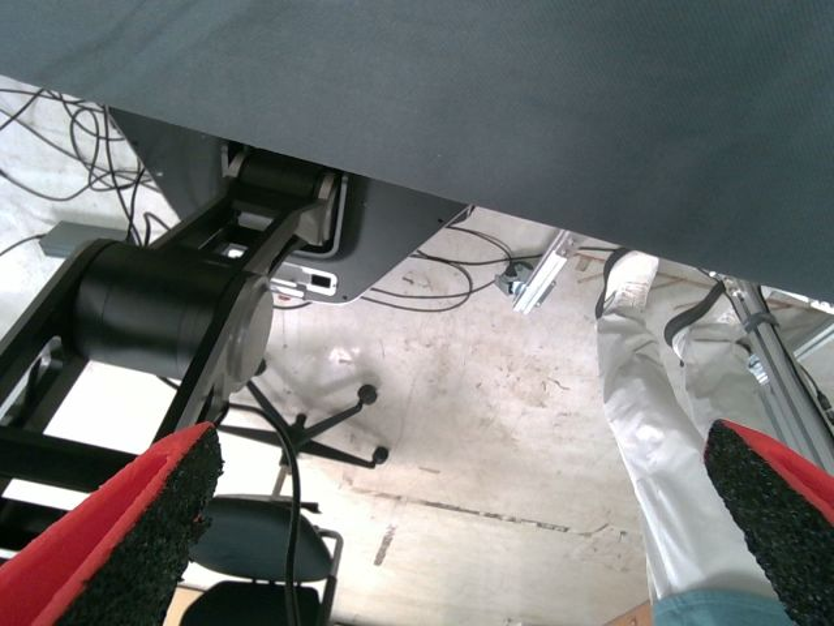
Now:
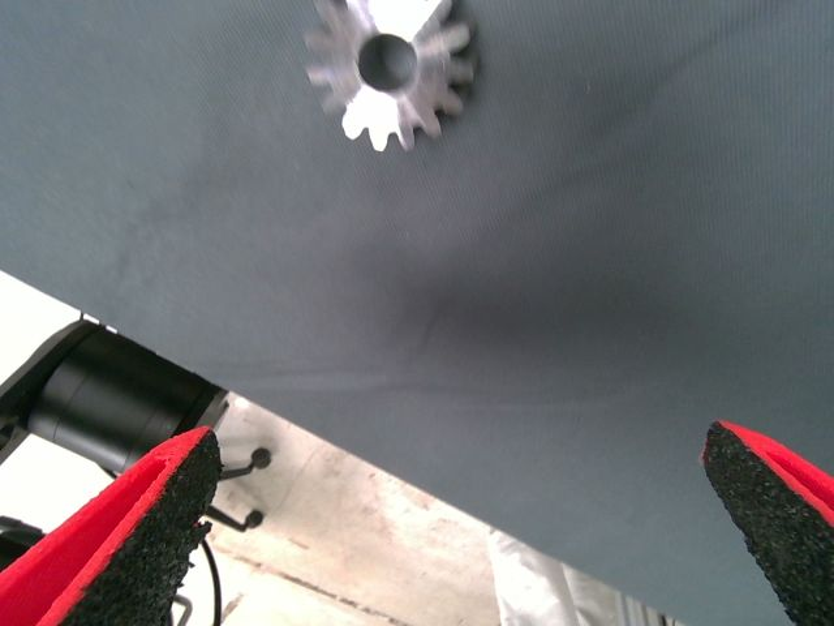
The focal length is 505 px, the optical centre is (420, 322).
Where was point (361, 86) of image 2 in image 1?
out of view
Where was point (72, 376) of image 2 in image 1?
[96, 291]
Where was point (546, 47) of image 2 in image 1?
out of view
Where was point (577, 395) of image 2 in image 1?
out of view
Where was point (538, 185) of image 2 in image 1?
out of view
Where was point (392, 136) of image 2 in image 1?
out of view
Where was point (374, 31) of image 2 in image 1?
out of view
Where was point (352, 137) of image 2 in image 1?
out of view
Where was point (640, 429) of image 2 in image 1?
out of view
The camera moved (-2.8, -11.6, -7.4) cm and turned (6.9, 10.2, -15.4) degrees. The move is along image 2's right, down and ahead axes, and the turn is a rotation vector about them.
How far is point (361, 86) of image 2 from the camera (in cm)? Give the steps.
In image 1: out of view, so can't triangulate
Estimated depth ≈ 14.5 cm
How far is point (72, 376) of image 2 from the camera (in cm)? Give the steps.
In image 1: (96, 291)
Lens distortion: small
Without the rotation = (96, 291) rotated by (-6.9, -10.2, 15.4) degrees = (-28, 242)
Shift in y = 242 - 376 = -134 px
Pixels from centre = 242 - 322 = -80 px
Depth = (focal length * move down - pixels from centre * move ahead) / shift = (505 * (-11.6) - (-80) * (-7.4)) / (-134) = (-5858 - 592) / (-134) = -6450 / (-134) = 48.1 cm
